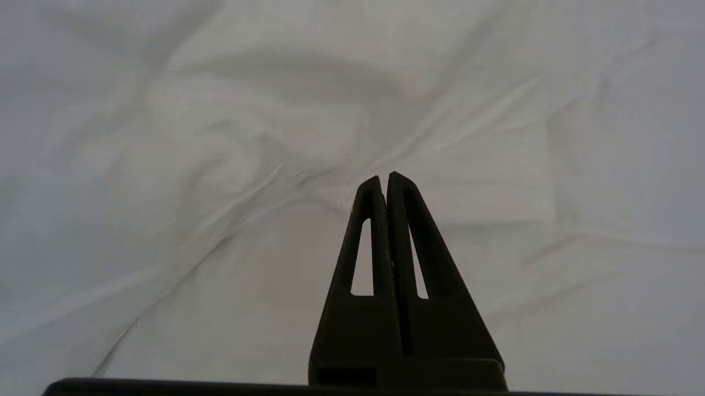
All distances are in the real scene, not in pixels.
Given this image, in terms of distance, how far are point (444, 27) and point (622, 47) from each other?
187mm

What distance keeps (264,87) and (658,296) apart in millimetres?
267

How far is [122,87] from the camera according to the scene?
190 millimetres

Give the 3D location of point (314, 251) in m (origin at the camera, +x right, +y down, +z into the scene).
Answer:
(-0.026, 0.033, 0.242)

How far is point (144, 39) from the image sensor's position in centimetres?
18.9

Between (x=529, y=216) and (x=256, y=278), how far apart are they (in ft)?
0.603

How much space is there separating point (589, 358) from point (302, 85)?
0.753ft

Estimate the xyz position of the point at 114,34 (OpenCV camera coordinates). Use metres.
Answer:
(-0.122, -0.086, 0.184)

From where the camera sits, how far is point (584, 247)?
0.765ft

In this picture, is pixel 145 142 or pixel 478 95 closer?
pixel 145 142

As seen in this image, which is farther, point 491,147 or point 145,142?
point 491,147

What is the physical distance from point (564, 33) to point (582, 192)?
0.507 ft

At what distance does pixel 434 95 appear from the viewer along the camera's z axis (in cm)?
22.7

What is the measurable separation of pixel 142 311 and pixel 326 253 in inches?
4.52

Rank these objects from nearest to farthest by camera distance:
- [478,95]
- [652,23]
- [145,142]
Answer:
[145,142] → [478,95] → [652,23]

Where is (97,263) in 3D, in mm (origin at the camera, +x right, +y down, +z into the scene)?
(-135, 33, 189)

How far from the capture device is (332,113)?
8.72 inches

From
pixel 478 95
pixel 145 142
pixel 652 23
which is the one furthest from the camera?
pixel 652 23

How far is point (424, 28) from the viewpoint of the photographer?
0.216m

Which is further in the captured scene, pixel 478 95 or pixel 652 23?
pixel 652 23

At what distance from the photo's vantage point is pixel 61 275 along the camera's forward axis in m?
0.184

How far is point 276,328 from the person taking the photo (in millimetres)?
224

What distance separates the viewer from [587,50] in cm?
30.0
